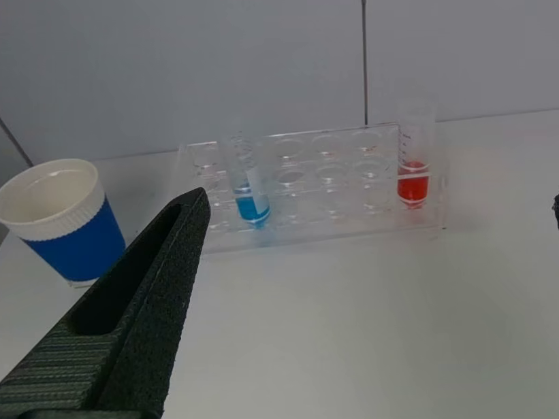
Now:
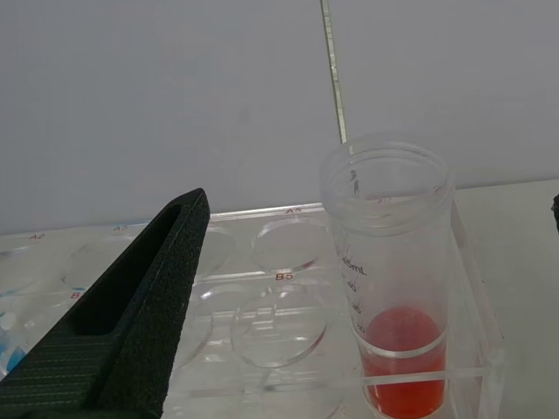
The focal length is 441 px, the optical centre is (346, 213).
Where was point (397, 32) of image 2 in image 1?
[398, 39]
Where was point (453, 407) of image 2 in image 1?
[427, 215]
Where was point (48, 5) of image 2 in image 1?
[222, 21]
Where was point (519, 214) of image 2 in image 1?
[457, 136]
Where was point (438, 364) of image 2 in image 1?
[426, 170]
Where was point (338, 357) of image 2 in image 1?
[373, 199]
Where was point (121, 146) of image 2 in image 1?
[242, 97]
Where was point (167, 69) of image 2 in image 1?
[277, 55]
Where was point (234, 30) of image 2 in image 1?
[316, 36]
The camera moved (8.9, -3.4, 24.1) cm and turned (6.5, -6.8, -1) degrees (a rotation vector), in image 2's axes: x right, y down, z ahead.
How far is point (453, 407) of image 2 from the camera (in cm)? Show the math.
Match in image 1: (427, 215)
Lens distortion: small
With the camera's turn undone = (427, 215) rotated by (-6.5, 6.8, 1) degrees = (483, 268)
Parallax in y = 268 - 407 = -139 px
Pixels from centre = 268 - 213 = 55 px
Depth = (focal length * move down - pixels from centre * move ahead) / parallax = (441 * (-3.4) - 55 * 24.1) / (-139) = (-1499.4 - 1325.5) / (-139) = -2824.9 / (-139) = 20.3 cm
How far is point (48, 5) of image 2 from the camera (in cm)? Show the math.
Match in image 1: (222, 21)
Lens distortion: small
With the camera's turn undone = (222, 21) rotated by (-6.5, 6.8, 1) degrees = (283, 80)
Parallax in x = 283 - 48 = 235 px
Pixels from centre = 283 - 346 = -63 px
Depth = (focal length * move right - pixels from centre * move ahead) / parallax = (441 * 8.9 - (-63) * 24.1) / 235 = (3924.9 - (-1518.3)) / 235 = 5443.2 / 235 = 23.2 cm
